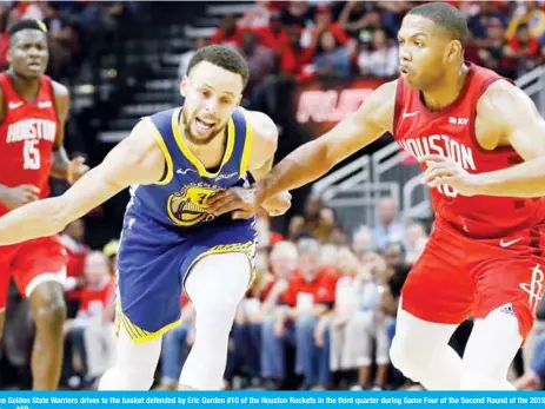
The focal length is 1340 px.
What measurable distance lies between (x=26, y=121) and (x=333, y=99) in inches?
260

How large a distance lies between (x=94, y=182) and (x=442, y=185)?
5.30ft

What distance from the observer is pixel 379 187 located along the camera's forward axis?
14586mm

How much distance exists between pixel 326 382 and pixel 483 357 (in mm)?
6242

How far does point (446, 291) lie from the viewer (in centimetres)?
640

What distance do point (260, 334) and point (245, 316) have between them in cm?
22

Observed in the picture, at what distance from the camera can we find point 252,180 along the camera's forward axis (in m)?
7.20

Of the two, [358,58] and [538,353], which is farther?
[358,58]

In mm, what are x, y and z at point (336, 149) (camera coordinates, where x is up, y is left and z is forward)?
(270, -310, 6565)

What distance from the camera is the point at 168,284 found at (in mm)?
6493

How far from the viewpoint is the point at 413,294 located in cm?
645

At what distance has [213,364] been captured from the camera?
6080mm

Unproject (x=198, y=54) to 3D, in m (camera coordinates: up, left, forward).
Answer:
(0.69, 0.34, 6.24)

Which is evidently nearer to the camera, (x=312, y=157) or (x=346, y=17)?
(x=312, y=157)

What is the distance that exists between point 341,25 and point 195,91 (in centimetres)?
1037

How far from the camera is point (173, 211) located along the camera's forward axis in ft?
21.1

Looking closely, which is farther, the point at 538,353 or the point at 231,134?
the point at 538,353

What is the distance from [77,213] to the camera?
6.10m

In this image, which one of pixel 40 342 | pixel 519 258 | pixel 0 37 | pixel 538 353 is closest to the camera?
pixel 519 258

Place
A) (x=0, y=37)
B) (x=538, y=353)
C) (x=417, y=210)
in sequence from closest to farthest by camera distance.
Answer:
(x=538, y=353)
(x=417, y=210)
(x=0, y=37)

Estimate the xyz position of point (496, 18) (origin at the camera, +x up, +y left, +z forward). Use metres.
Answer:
(2.19, -2.64, 15.86)

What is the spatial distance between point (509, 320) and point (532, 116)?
91 cm

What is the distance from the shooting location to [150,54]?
17396 mm
